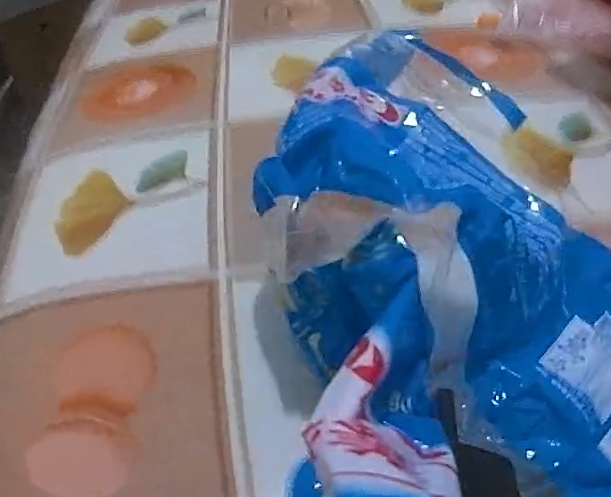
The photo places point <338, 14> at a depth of 38 centimetres.
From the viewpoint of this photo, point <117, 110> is 30 centimetres away.
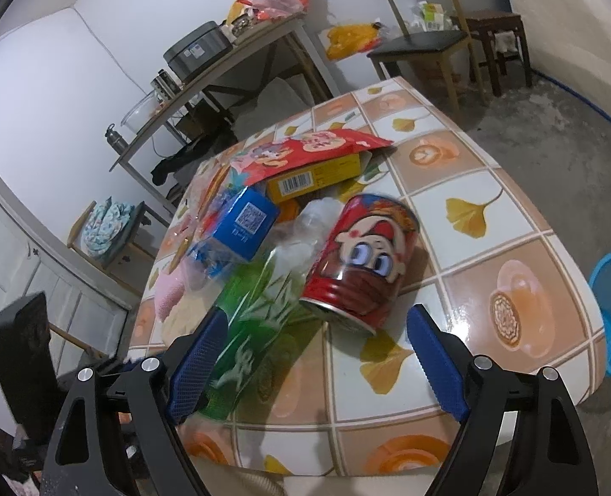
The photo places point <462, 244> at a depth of 20 centimetres.
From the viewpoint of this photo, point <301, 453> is 16 centimetres away.
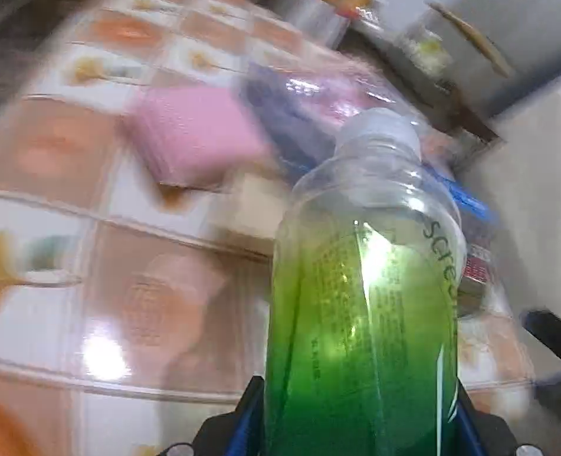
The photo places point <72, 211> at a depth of 20 centimetres.
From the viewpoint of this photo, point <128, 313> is 19 centimetres away.
